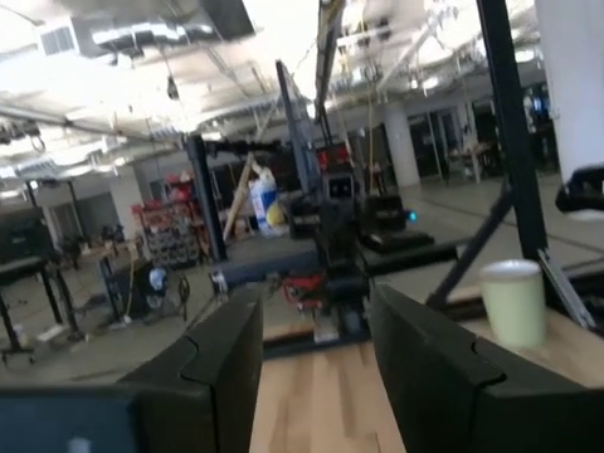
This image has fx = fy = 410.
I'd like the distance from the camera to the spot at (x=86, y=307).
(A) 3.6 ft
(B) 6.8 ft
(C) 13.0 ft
C
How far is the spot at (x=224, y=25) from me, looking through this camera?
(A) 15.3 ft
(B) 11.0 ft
B
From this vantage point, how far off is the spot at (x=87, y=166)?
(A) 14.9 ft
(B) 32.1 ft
A
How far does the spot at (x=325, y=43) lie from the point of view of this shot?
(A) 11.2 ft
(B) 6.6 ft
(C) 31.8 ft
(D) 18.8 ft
A
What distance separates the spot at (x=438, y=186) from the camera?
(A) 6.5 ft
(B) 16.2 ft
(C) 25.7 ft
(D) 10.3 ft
B
